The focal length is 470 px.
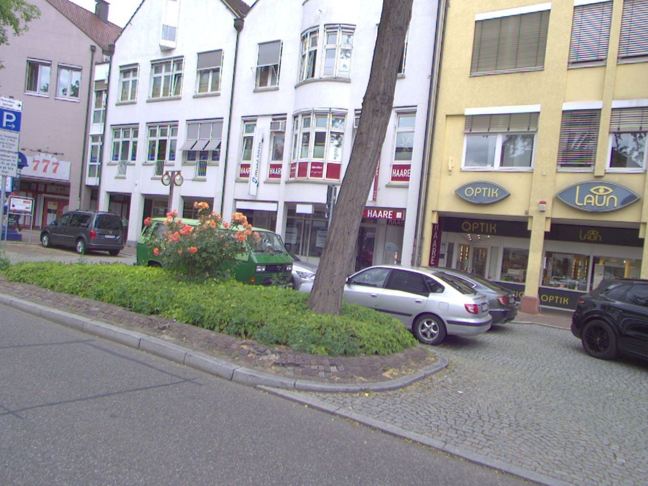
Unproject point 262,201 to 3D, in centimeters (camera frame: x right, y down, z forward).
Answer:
(-297, -190, 2290)

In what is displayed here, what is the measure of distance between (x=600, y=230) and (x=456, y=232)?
5.31m

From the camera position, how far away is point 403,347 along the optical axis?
7.10m

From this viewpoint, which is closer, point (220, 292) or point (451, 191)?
point (220, 292)

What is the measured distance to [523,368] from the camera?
8.12 metres

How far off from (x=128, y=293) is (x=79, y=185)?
90.6 feet

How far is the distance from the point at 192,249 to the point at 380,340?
355cm

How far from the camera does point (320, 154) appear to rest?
20.3 metres

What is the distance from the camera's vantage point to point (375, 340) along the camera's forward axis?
6.44 m

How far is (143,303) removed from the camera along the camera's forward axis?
7356 millimetres

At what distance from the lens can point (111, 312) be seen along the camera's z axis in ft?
23.4

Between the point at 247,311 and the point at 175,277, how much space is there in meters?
2.75

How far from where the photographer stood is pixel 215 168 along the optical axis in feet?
78.5

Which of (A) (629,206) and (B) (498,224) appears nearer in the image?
(A) (629,206)

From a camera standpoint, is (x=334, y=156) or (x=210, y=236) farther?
(x=334, y=156)

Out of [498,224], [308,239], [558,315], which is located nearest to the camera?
[558,315]

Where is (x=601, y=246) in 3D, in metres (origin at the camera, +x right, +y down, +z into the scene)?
(10.12, 0.11, 16.98)

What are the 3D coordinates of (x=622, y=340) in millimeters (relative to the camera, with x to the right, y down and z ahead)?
(5812, 1834, 9020)

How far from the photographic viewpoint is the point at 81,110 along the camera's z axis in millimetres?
31604

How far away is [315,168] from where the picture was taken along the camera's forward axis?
66.4 feet

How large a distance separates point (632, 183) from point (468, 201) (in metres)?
5.06

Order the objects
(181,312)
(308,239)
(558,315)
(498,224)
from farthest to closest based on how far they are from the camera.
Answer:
1. (308,239)
2. (498,224)
3. (558,315)
4. (181,312)

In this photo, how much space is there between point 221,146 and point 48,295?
1634 centimetres
